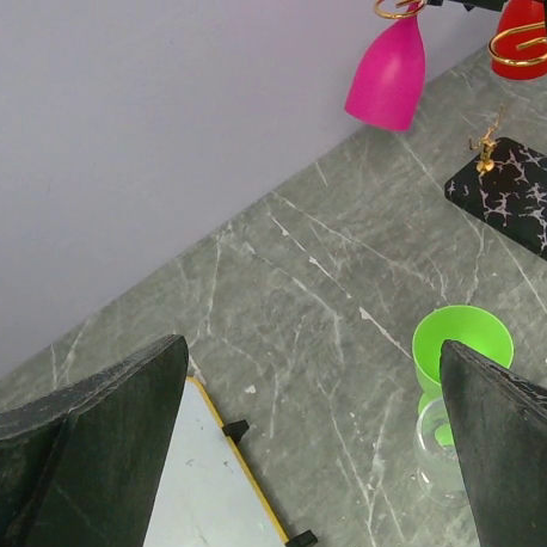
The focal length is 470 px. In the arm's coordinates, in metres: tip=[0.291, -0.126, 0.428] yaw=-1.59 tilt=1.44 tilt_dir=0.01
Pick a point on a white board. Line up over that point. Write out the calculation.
White board: pixel (213, 524)
Spot straight below the gripper: (398, 516)
Gap right in the image: about -0.183 m
Gap up in the image: about -0.013 m
Image right, in the arm's axes = (cos(yaw), sin(yaw)) = (cos(-1.59), sin(-1.59)) = (-0.019, -1.000)
Image up, in the arm's axes = (-sin(yaw), cos(yaw)) = (1.000, -0.019)
Move = gap right * image right + gap up * image up = -0.183 * (-0.019, -1.000) + (-0.013) * (1.000, -0.019) = (-0.010, 0.183) m
Goal = tip + move = (0.291, -0.126) + (-0.010, 0.183) = (0.281, 0.057) m
Distance to move = sqrt((-0.010)^2 + 0.183^2) = 0.183 m
Lined up already (within 0.02 m)? 0.183 >= 0.02, so no
